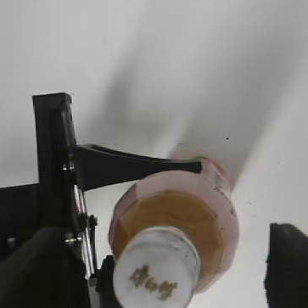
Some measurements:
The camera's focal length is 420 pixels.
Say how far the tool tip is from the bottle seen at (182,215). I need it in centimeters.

4.9 centimetres

